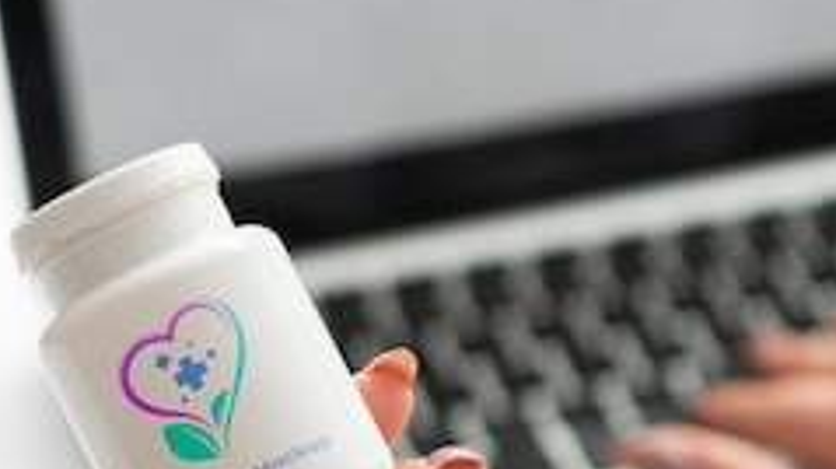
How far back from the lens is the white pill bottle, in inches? 25.7 inches
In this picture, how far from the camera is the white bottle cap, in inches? 25.5 inches
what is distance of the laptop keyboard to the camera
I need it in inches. 38.8 inches
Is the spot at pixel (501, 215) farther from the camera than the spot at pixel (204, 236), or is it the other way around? The spot at pixel (501, 215)
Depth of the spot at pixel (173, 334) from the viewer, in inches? 25.6 inches
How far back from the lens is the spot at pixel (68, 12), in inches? 37.3 inches
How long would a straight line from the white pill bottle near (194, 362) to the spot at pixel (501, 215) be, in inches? 14.0 inches
